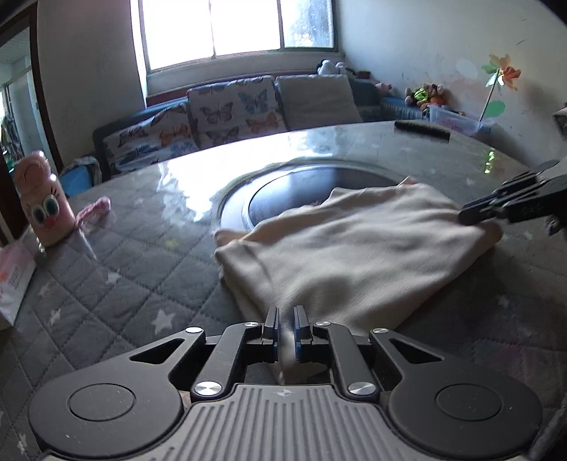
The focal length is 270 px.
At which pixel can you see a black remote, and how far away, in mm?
(422, 128), 598 mm

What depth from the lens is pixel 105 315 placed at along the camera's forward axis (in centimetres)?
20.2

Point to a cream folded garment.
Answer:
(354, 255)

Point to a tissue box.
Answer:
(12,280)

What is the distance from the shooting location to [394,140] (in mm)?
535

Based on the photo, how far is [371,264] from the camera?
0.672ft

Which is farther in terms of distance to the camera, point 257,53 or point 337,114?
point 257,53

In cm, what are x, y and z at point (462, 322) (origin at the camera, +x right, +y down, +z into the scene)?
(14.3, 5.9, 17.3)

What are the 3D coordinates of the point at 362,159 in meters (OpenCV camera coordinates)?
(0.138, -0.162, 0.441)

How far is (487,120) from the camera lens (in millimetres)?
1143

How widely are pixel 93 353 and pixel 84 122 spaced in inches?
78.96

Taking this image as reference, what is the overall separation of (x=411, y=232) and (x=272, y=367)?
0.171 metres

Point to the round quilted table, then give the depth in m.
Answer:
(124, 290), 0.227 m

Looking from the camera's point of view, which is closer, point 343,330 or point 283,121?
point 343,330

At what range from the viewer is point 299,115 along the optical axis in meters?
1.740

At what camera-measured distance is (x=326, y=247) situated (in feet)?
0.746

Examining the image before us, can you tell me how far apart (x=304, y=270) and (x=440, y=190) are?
10.98 inches

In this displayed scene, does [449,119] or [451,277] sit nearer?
[451,277]

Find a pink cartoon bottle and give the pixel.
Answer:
[44,204]

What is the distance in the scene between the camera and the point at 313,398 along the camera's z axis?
0.182 feet

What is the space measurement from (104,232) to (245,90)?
1.604 metres

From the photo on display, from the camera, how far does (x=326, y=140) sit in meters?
0.539
